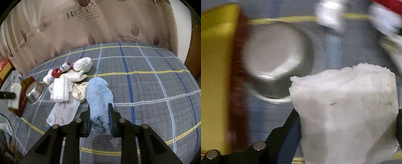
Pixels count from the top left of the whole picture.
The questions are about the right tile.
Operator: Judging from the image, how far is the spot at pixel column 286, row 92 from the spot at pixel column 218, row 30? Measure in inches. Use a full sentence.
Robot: The vector from the spot at pixel column 286, row 92 to the spot at pixel column 218, row 30 has a length of 7.7 inches.
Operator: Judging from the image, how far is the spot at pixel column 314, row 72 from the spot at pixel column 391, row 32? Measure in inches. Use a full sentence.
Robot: The vector from the spot at pixel column 314, row 72 to the spot at pixel column 391, row 32 has a length of 4.7 inches.
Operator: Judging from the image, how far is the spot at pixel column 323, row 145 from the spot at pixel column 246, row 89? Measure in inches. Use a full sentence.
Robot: The vector from the spot at pixel column 323, row 145 to the spot at pixel column 246, row 89 has a length of 7.4 inches.
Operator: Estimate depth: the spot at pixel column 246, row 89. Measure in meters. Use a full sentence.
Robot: The estimated depth of the spot at pixel column 246, row 89 from the camera is 0.264 meters.
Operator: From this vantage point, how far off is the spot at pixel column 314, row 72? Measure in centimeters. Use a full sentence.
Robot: In camera coordinates, the spot at pixel column 314, row 72 has a depth of 25.0 centimeters.
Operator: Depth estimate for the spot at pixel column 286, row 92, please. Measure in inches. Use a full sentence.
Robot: In this image, the depth of the spot at pixel column 286, row 92 is roughly 9.6 inches.
